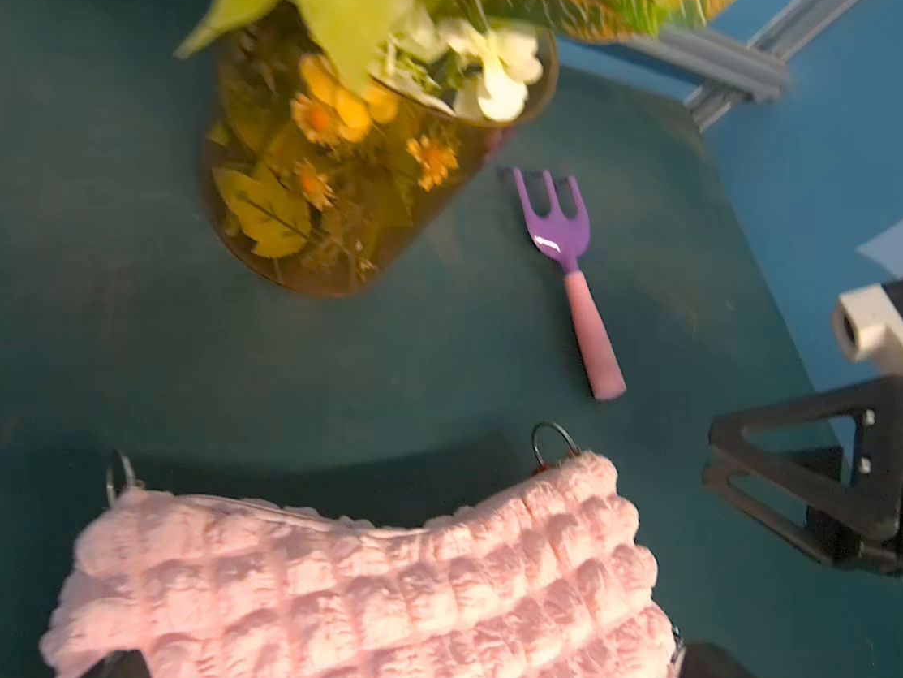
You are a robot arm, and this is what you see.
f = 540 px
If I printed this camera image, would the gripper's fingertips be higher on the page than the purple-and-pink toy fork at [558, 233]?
No.
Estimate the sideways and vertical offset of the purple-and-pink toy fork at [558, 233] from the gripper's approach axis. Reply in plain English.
You'd move 0.122 meters to the right and 0.040 meters down.
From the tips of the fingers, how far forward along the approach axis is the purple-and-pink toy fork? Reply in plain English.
Approx. 0.392 meters.
